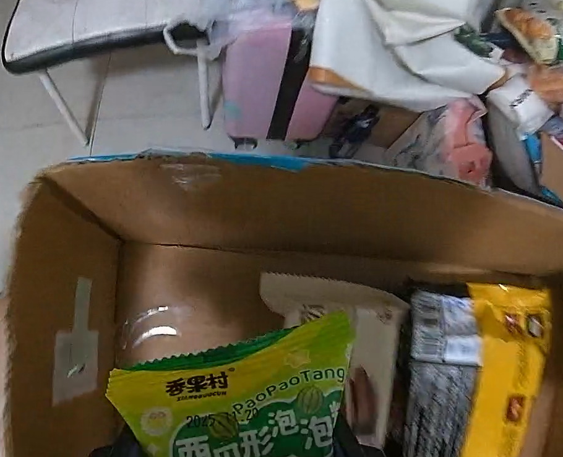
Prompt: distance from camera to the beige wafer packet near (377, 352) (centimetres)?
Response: about 18.2 cm

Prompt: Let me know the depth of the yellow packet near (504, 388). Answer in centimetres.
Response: about 17.9 cm

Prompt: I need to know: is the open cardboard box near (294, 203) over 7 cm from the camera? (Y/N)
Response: Y

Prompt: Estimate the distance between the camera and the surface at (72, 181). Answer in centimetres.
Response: about 11.3 cm

